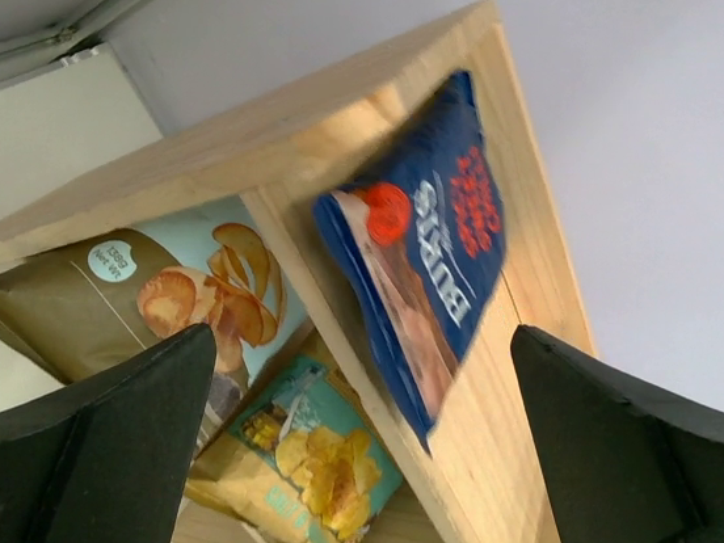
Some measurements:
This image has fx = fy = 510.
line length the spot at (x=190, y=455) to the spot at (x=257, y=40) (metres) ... 0.516
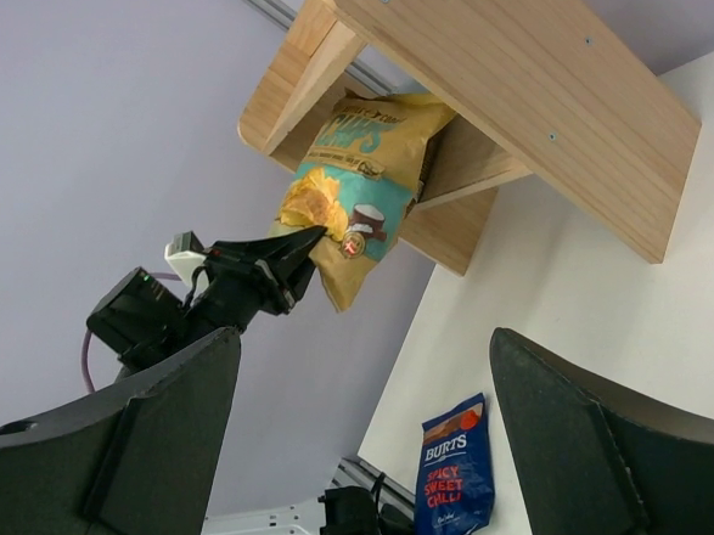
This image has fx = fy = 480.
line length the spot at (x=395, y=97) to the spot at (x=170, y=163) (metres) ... 0.474
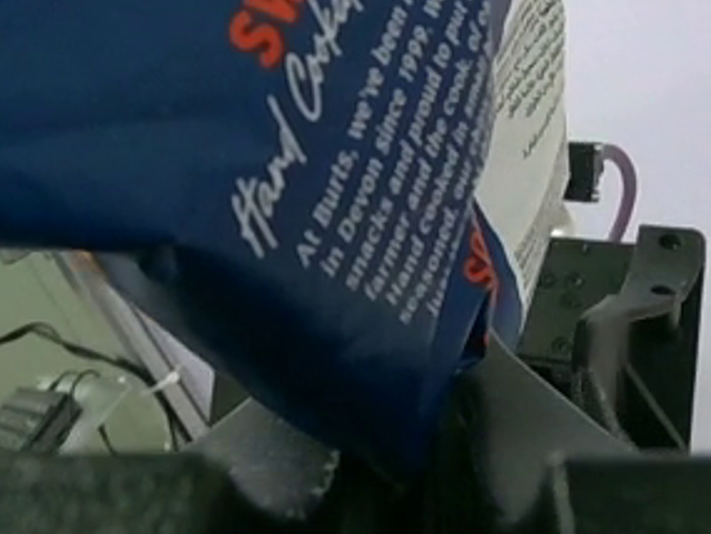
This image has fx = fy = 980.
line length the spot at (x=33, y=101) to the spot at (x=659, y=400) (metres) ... 0.252
